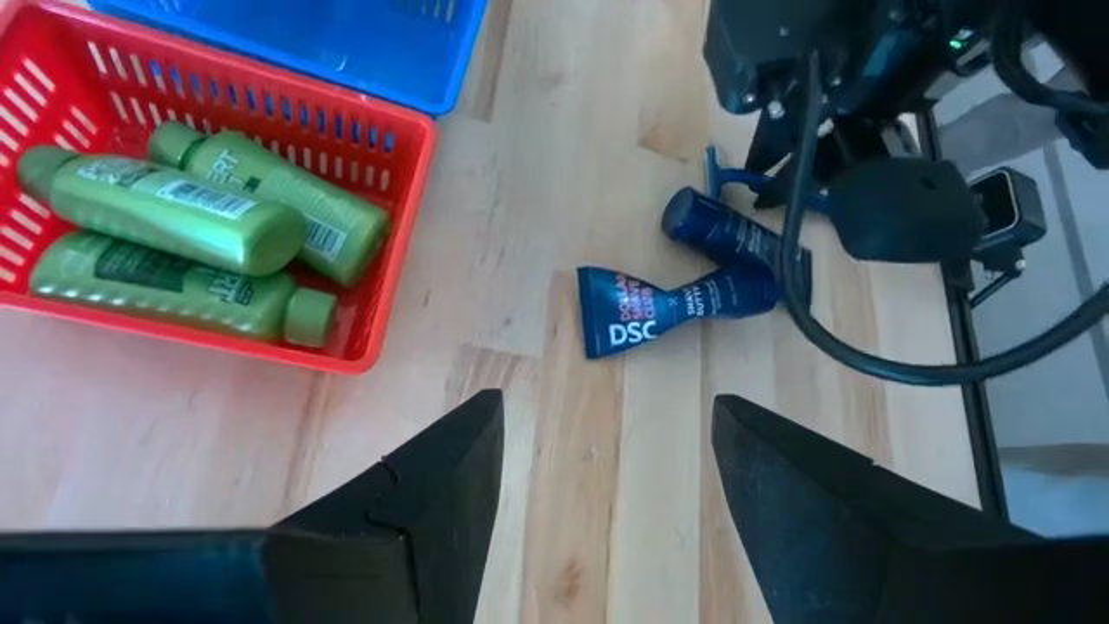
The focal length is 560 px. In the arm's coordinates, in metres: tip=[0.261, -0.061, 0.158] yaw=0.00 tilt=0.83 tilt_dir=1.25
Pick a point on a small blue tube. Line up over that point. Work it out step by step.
Small blue tube: pixel (633, 311)
Going straight down, the gripper lands at: (466, 499)
Offset right in the image ≈ 0.070 m
Offset up in the image ≈ 0.088 m
Image right, in the arm's axes = (cos(yaw), sin(yaw)) = (cos(0.00), sin(0.00)) = (1.000, 0.000)
Image up, in the arm's axes = (-sin(yaw), cos(yaw)) = (0.000, 1.000)
Move = offset right × image right + offset up × image up = 0.070 × (1.000, 0.000) + 0.088 × (0.000, 1.000) = (0.070, 0.088) m
Target = tip + move = (0.261, -0.061) + (0.070, 0.088) = (0.331, 0.027) m
Length of the move = √(0.070² + 0.088²) = 0.112 m
Lined up already (within 0.02 m)? 0.112 ≥ 0.02, so no
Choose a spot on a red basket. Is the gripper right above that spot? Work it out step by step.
Red basket: pixel (101, 77)
Going straight down, the gripper lands at: (466, 499)
Offset right in the image ≈ -0.166 m
Offset up in the image ≈ 0.152 m
Image right, in the arm's axes = (cos(yaw), sin(yaw)) = (cos(0.00), sin(0.00)) = (1.000, 0.000)
Image up, in the arm's axes = (-sin(yaw), cos(yaw)) = (0.000, 1.000)
Move = offset right × image right + offset up × image up = -0.166 × (1.000, 0.000) + 0.152 × (0.000, 1.000) = (-0.166, 0.152) m
Target = tip + move = (0.261, -0.061) + (-0.166, 0.152) = (0.095, 0.091) m
Length of the move = √((-0.166)² + 0.152²) = 0.225 m
Lined up (within 0.02 m)? 0.225 ≥ 0.02, so no
